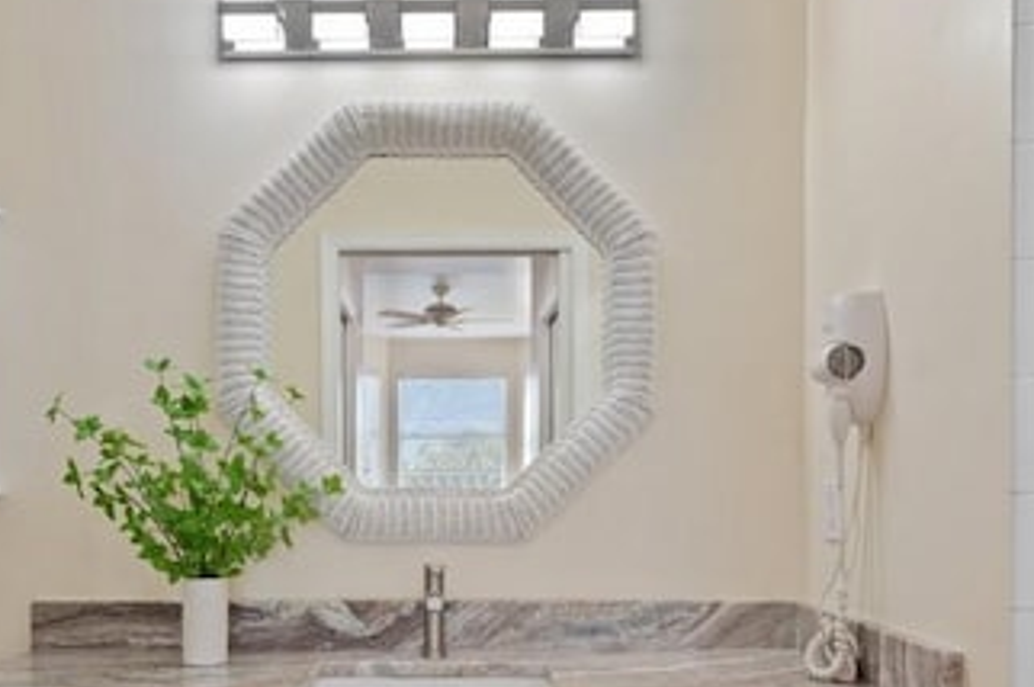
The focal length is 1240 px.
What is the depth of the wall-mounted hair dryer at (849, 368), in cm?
208.8
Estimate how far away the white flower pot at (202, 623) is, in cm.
235.4
